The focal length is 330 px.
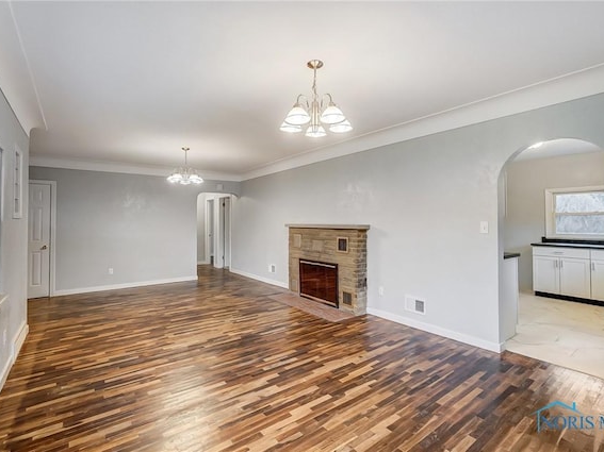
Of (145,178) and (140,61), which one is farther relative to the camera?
(145,178)

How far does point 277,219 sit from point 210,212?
13.8 feet

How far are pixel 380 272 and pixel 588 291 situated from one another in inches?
136

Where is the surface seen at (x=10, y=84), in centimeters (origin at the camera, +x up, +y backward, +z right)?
(120, -282, -246)

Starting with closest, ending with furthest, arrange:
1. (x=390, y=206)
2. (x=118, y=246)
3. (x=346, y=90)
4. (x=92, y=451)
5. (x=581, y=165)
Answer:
(x=92, y=451) < (x=346, y=90) < (x=390, y=206) < (x=581, y=165) < (x=118, y=246)

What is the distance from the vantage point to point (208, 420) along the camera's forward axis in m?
2.22

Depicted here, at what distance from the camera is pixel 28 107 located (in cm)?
347

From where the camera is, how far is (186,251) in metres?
7.51

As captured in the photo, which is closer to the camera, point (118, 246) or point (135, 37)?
point (135, 37)

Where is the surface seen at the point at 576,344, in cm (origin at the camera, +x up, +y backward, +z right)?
(-127, -346, 296)

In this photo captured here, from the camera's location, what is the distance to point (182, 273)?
7.45m

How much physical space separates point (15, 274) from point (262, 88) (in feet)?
10.1

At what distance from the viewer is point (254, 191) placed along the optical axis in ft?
25.3

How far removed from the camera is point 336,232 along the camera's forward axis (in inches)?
201

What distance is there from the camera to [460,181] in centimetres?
365

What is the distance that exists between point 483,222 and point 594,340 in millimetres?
1847

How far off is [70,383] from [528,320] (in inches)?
205

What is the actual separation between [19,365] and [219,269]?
601 centimetres

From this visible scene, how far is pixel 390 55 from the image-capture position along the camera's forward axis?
2.42 m

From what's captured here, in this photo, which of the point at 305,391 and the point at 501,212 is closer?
the point at 305,391

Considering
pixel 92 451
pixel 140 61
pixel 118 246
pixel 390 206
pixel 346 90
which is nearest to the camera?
pixel 92 451

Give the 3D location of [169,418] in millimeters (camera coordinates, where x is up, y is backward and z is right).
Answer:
(-1316, -2254, -900)

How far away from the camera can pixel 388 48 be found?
2.31 m
